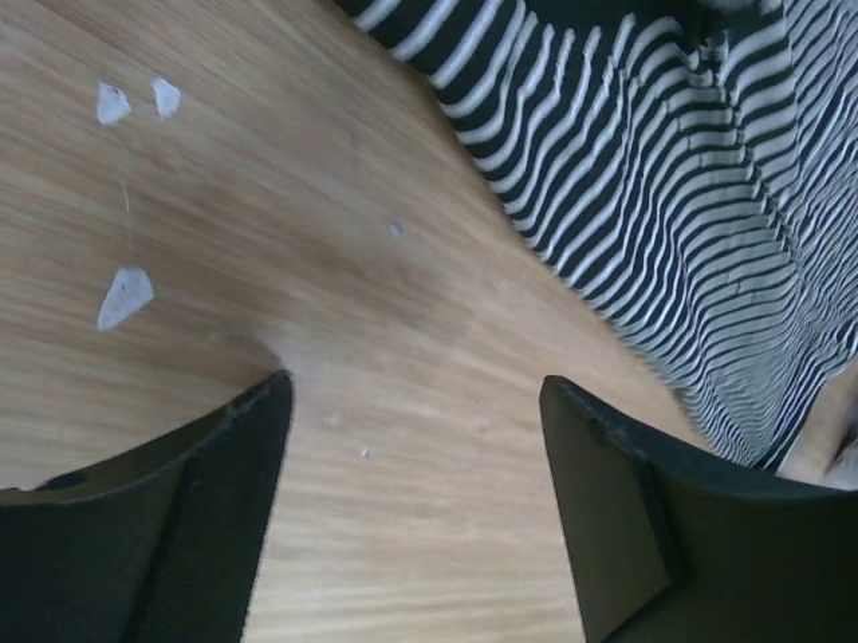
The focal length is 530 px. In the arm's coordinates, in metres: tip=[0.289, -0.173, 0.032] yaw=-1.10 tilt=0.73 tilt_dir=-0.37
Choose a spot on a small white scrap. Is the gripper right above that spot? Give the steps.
Small white scrap: at (129, 294)
Where the gripper would land: (379, 358)
Gap right in the picture ≈ -0.064 m
Gap up in the picture ≈ 0.035 m
Picture right, in the arm's axes = (cos(yaw), sin(yaw)) = (cos(-1.10), sin(-1.10)) = (0.454, -0.891)
Picture up, in the arm's axes = (-sin(yaw), cos(yaw)) = (0.891, 0.454)
Move = gap right * picture right + gap up * picture up = -0.064 * (0.454, -0.891) + 0.035 * (0.891, 0.454) = (0.002, 0.073) m
Target = tip + move = (0.289, -0.173) + (0.002, 0.073) = (0.291, -0.100) m
Distance to move = sqrt(0.002^2 + 0.073^2) = 0.073 m
Lined up (within 0.02 m)? 0.073 >= 0.02, so no
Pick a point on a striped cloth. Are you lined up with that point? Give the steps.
Striped cloth: at (662, 144)
Where the gripper would land: (379, 358)
Gap right in the picture ≈ 0.123 m
Gap up in the picture ≈ 0.060 m
Picture right, in the arm's axes = (cos(yaw), sin(yaw)) = (cos(-1.10), sin(-1.10)) = (0.454, -0.891)
Picture up, in the arm's axes = (-sin(yaw), cos(yaw)) = (0.891, 0.454)
Move = gap right * picture right + gap up * picture up = 0.123 * (0.454, -0.891) + 0.060 * (0.891, 0.454) = (0.109, -0.082) m
Target = tip + move = (0.289, -0.173) + (0.109, -0.082) = (0.398, -0.255) m
Distance to move = sqrt(0.109^2 + (-0.082)^2) = 0.136 m
Lined up (within 0.02 m)? 0.136 >= 0.02, so no
